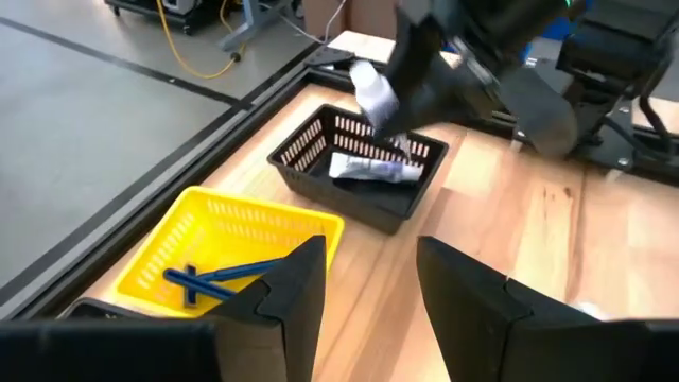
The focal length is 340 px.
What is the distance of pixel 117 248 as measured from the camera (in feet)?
1.061

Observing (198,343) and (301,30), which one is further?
(301,30)

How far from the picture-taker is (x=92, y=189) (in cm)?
158.1

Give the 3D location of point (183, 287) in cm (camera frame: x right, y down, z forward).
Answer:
(-13.6, 7.9, 29.2)

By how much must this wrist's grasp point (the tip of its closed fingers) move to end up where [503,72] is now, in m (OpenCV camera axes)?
(0.071, -0.080, 0.062)

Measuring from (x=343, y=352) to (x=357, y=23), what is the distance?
2391mm

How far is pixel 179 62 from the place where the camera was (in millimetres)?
2332

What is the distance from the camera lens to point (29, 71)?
229.6 centimetres

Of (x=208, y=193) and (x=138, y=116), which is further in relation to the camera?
(x=138, y=116)

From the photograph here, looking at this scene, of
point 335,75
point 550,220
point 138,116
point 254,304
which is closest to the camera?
point 254,304

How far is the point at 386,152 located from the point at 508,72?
224mm

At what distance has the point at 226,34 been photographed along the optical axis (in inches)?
100.84

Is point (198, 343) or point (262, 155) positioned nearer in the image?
point (198, 343)

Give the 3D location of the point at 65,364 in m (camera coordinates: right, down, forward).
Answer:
(-0.029, 0.018, 0.036)

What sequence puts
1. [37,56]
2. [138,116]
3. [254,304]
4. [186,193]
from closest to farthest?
[254,304]
[186,193]
[138,116]
[37,56]

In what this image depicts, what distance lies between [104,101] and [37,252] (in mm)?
1074

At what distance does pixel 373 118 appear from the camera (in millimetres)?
233

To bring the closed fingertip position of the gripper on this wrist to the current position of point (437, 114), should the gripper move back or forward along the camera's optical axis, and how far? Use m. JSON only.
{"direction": "forward", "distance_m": 0.121}

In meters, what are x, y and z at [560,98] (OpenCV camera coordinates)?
(0.103, -0.045, 0.160)

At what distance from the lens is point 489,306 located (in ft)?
0.210

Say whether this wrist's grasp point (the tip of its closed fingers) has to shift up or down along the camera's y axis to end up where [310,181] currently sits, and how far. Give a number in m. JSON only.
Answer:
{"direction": "up", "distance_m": 0.031}

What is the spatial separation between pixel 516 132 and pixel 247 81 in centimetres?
201.3

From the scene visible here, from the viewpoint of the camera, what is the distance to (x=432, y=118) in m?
0.233

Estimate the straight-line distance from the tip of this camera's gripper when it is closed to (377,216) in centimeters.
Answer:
21.8

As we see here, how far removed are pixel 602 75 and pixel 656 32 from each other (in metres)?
0.053

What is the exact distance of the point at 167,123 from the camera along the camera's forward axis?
6.193ft

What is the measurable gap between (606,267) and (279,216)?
0.303 meters
